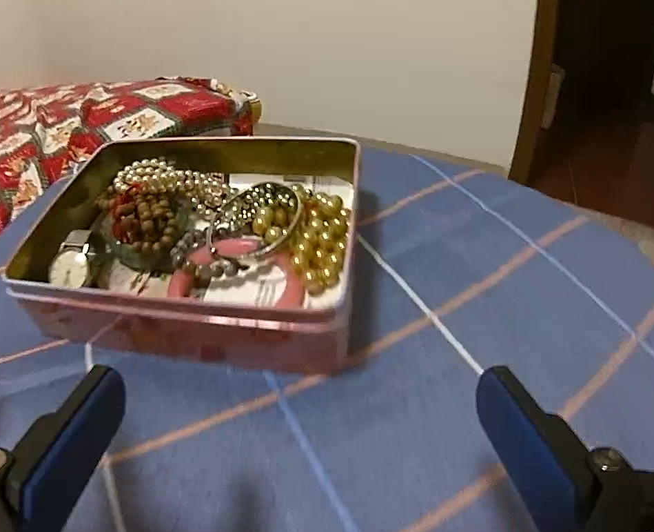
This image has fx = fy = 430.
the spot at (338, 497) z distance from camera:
157 millimeters
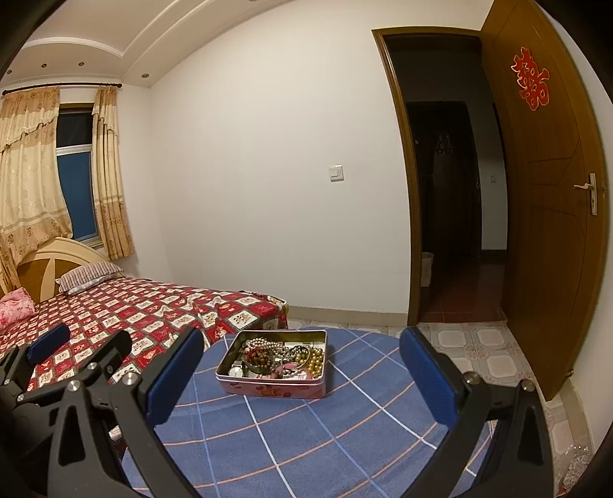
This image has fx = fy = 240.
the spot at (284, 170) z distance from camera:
1531 millimeters
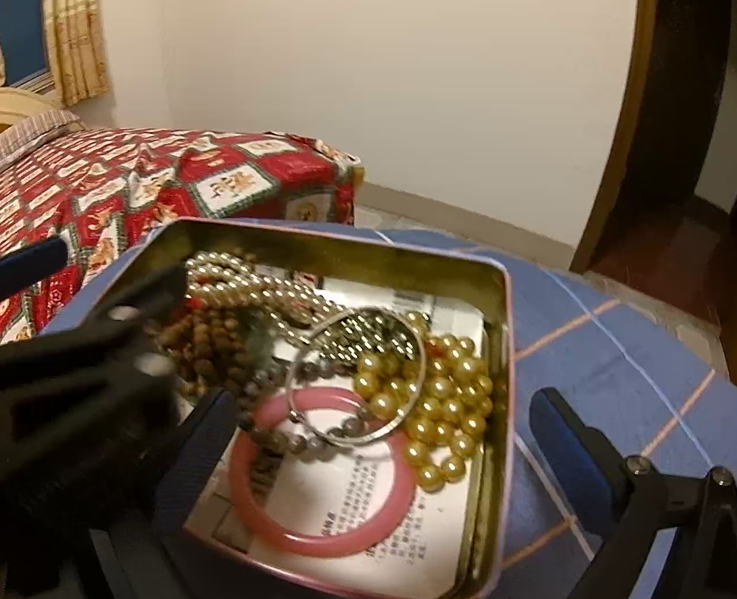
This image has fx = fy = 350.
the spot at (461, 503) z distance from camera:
122 millimeters
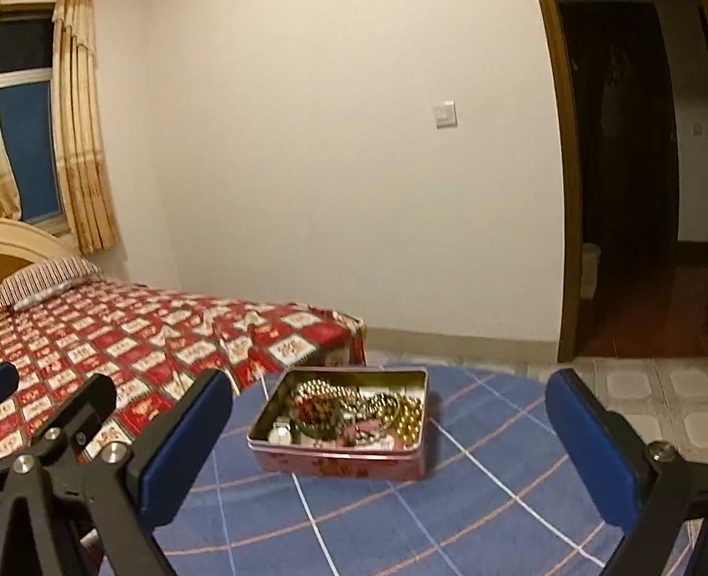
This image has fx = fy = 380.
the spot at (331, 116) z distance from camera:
1546 millimeters
